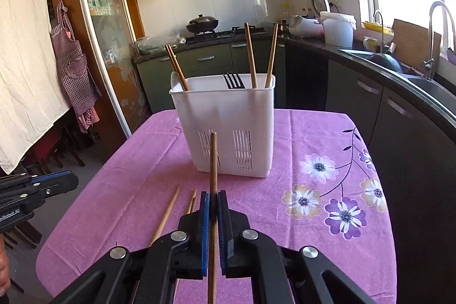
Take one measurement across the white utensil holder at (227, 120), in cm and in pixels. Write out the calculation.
True span ~ 16.2 cm
Opposite edges: (219, 173), (222, 75)
Apparent span = sqrt((222 - 219)**2 + (173 - 75)**2) = 98 px
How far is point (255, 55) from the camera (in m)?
1.57
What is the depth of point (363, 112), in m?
0.61
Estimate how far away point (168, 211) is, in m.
0.29
